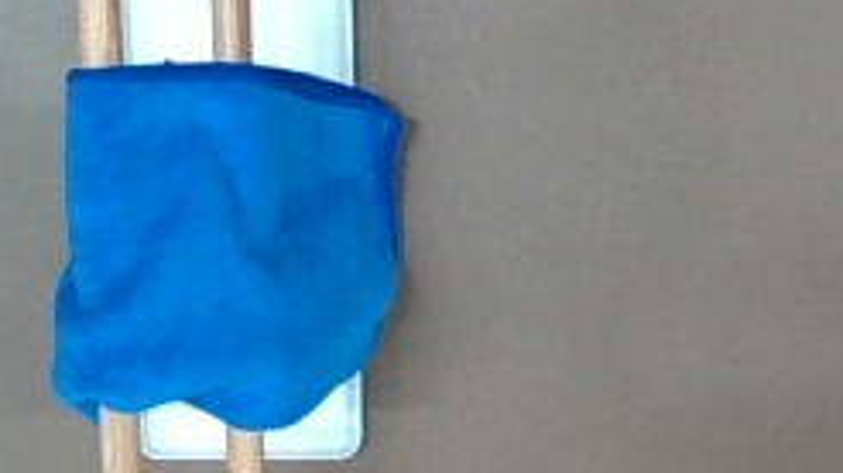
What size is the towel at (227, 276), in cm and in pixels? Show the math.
True size ≈ 13.4 cm
Edge pixels: (221, 415), (238, 62)
Size in pixels = √((238 − 221)² + (415 − 62)²) = 353 px
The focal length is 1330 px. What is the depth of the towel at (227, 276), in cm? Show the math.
Depth = focal length × true size / size in pixels = 1330 × 13.4 / 353 = 50.5 cm
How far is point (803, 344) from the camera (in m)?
0.63
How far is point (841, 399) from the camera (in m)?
0.64
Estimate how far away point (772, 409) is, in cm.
63.5
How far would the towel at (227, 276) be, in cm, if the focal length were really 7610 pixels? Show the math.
Depth = focal length × true size / size in pixels = 7610 × 13.4 / 353 = 288.9 cm
